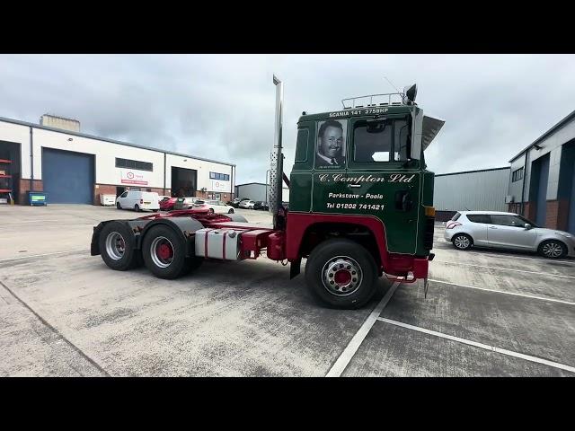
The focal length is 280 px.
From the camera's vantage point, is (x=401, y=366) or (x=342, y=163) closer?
(x=401, y=366)

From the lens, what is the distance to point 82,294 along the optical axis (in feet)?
15.8

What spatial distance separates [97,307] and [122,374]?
209 cm

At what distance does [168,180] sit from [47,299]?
122ft

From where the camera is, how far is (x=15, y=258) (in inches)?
290

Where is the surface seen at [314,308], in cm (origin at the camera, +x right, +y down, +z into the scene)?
(43, 150, 455)

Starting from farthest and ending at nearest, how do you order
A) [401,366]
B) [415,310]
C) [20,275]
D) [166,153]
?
[166,153] > [20,275] > [415,310] > [401,366]

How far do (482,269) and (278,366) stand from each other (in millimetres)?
7456

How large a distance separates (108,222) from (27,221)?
46.8 feet

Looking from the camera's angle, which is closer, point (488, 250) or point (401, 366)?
point (401, 366)

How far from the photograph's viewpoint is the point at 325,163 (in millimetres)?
4562

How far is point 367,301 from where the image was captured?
4.36 meters

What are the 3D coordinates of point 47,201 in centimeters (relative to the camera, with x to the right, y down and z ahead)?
(-2373, -138, 2788)

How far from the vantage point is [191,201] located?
23.4 metres

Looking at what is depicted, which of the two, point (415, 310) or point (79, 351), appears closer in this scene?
point (79, 351)

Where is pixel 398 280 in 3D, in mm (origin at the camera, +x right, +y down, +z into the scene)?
(1709, 1003, 4348)

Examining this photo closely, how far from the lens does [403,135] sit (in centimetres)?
410

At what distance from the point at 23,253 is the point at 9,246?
160 cm

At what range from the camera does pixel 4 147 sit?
26750 millimetres

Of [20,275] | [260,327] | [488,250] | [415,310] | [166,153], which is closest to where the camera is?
[260,327]

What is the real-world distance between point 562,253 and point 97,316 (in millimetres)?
13618

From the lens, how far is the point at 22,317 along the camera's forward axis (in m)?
3.88

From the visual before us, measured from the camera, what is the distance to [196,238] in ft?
18.9
